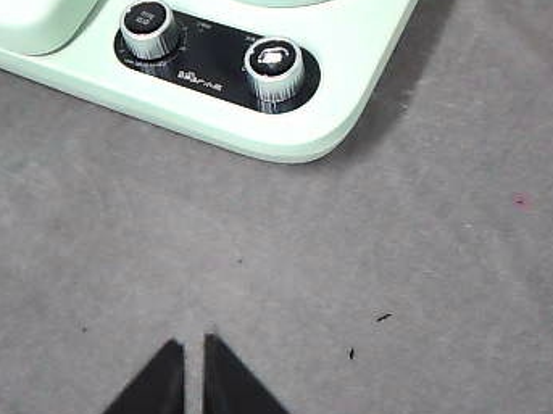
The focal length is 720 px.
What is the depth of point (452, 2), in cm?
49.6
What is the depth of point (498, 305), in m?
0.395
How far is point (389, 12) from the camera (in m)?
0.434
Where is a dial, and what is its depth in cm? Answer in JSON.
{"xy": [150, 31], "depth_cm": 43.4}
